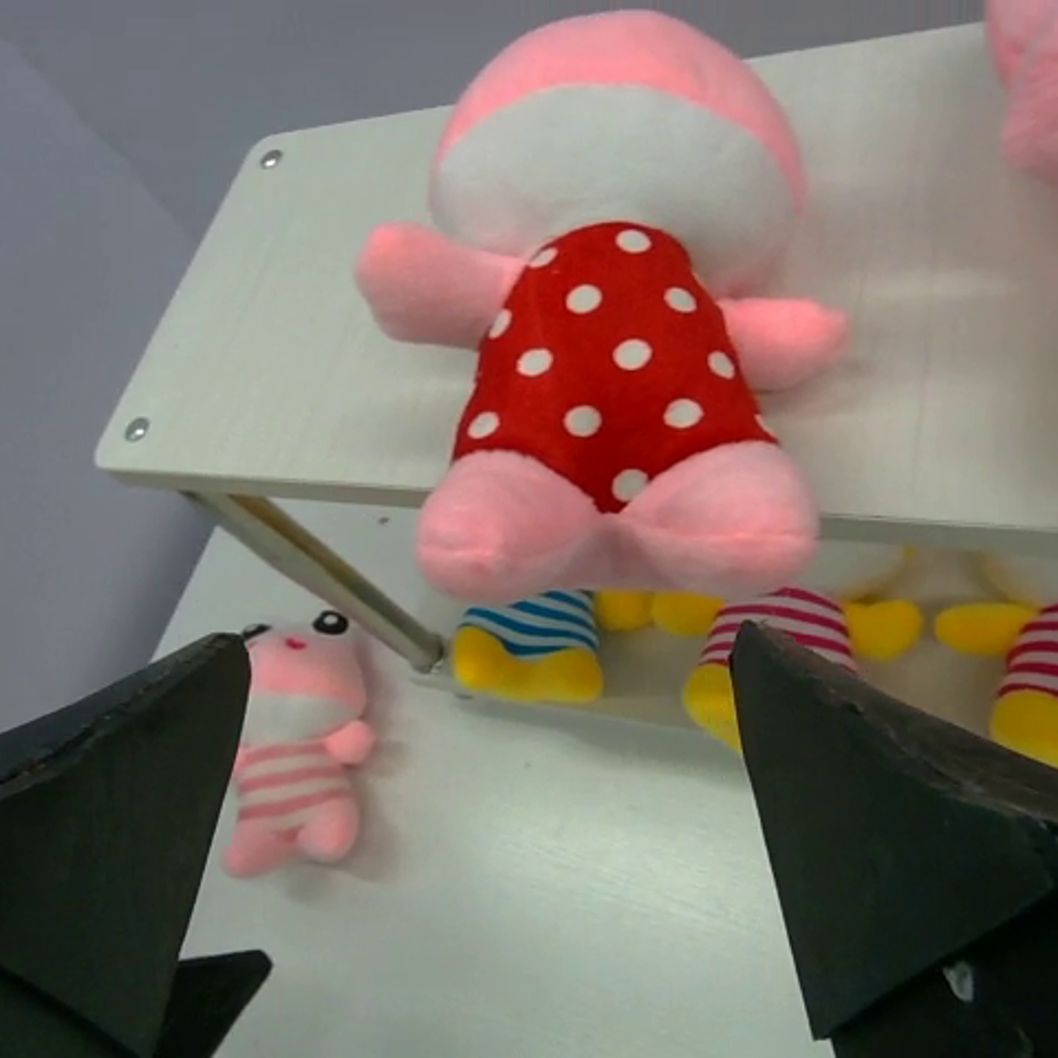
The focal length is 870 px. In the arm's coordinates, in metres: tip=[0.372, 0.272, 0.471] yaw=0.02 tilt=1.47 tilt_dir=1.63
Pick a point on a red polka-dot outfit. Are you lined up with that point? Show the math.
Red polka-dot outfit: pixel (613, 375)
Spot straight below the gripper: (636, 800)
Offset right in the picture ≈ 0.022 m (as if seen from straight overhead; perspective puts the point's pixel left of the landing spot)
Offset up in the picture ≈ 0.077 m
Picture right, in the arm's axes = (cos(yaw), sin(yaw)) = (cos(0.02), sin(0.02)) = (1.000, 0.020)
Picture up, in the arm's axes = (-sin(yaw), cos(yaw)) = (-0.020, 1.000)
Move = offset right * picture right + offset up * picture up = 0.022 * (1.000, 0.020) + 0.077 * (-0.020, 1.000) = (0.020, 0.077) m
Goal = tip + move = (0.372, 0.272) + (0.020, 0.077) = (0.392, 0.349) m
Distance to move = sqrt(0.020^2 + 0.077^2) = 0.080 m
Lined up (within 0.02 m)? 0.080 >= 0.02, so no
